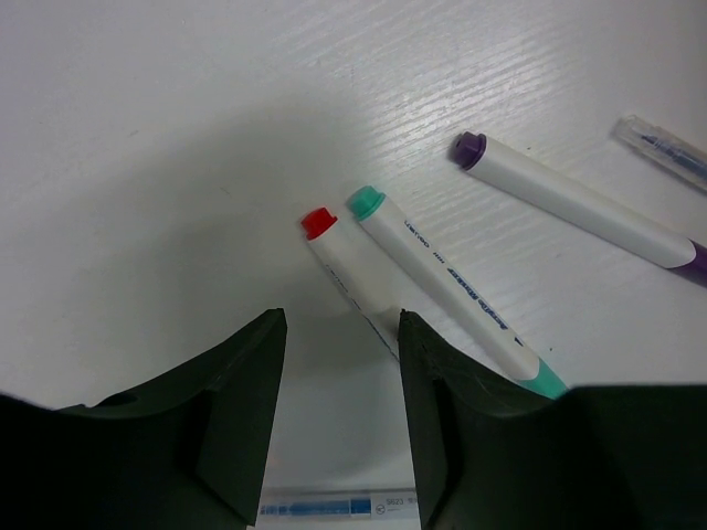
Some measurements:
The real-world distance between point column 445, row 83 and the white table seen at column 166, row 133 is approximately 0.093 metres.
The range from the camera to the purple-capped white marker seen at column 574, row 204 is 0.149 metres.
Point column 476, row 349 is more remote from the camera than point column 445, row 83 by 0.022 metres.
Of the two, point column 538, row 190 and point column 125, row 398, the farther is point column 538, row 190.
The straight-line distance between point column 125, row 398 and the purple-capped white marker seen at column 574, row 204 is 0.144 metres.
The camera is separated from the white table seen at column 166, row 133 by 0.141 metres.
Point column 320, row 261 has a depth from the camera of 0.154 metres.
